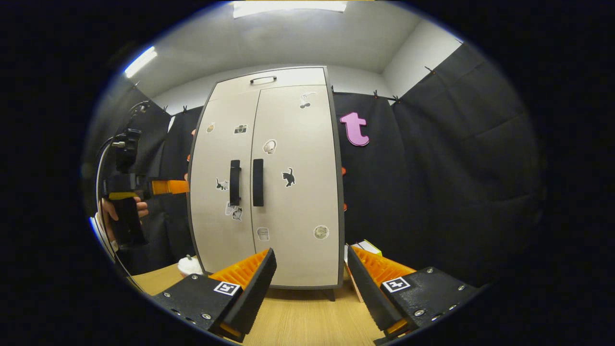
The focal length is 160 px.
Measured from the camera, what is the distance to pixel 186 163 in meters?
0.854

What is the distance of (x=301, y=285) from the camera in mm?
395

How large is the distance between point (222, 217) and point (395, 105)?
1.442m

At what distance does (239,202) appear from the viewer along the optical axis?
38.9 cm

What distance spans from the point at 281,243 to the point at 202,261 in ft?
1.175

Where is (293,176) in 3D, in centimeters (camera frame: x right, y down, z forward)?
(-4.2, 0.0, 43.7)

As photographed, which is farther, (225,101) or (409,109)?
(409,109)

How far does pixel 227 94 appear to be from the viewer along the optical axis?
0.506 meters

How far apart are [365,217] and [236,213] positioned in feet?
2.458

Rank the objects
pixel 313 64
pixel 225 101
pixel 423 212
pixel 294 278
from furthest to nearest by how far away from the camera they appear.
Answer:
1. pixel 313 64
2. pixel 423 212
3. pixel 225 101
4. pixel 294 278

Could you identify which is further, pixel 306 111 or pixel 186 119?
pixel 186 119

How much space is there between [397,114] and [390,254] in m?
1.194

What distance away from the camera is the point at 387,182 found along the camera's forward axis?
0.898m

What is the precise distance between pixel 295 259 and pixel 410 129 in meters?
1.120

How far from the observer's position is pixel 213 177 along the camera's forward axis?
439 mm

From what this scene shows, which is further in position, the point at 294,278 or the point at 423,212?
the point at 423,212

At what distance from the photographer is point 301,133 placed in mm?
459

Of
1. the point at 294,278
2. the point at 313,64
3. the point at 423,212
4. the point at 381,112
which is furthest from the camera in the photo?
the point at 313,64

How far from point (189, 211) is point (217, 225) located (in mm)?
142

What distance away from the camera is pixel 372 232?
849mm

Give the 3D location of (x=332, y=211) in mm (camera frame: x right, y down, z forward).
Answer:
(71, 112, 426)

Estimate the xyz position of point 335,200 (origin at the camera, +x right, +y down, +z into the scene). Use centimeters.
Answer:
(7.8, 7.8, 43.1)

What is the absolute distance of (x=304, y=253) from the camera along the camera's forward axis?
0.406 m
